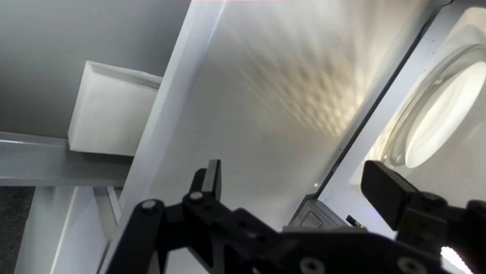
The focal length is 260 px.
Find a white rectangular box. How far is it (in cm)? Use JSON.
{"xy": [109, 110], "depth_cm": 34.6}
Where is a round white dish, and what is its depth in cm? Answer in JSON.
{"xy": [444, 114], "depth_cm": 46.2}
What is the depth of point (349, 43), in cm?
31.1
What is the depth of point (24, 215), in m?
1.08
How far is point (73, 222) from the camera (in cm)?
46.2
